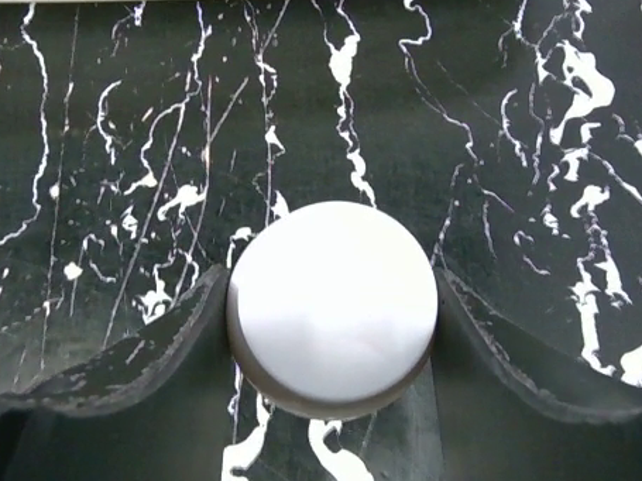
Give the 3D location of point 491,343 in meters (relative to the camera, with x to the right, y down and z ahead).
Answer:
(0.029, 0.018, 0.095)

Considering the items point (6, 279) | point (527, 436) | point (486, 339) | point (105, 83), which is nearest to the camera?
point (527, 436)

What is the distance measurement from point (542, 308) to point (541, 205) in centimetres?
4.8

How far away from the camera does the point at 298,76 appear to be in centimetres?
26.0

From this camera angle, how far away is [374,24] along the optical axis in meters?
0.269

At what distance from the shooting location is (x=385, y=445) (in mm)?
227

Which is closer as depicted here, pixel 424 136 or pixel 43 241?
pixel 43 241

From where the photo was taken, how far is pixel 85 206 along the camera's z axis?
239 millimetres

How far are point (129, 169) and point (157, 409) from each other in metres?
0.185

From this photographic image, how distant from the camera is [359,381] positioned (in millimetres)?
119

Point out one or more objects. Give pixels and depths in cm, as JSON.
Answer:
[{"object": "white cap", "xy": [332, 282], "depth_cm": 12.4}]

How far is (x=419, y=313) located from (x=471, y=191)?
0.474 feet

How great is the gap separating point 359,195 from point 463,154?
55mm

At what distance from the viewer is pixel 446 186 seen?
25.3 cm

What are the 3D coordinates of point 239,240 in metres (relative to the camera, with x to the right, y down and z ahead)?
(-0.035, 0.000, 0.240)

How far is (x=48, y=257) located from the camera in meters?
0.233

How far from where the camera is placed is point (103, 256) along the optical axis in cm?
23.5

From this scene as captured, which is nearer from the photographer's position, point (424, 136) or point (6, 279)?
point (6, 279)
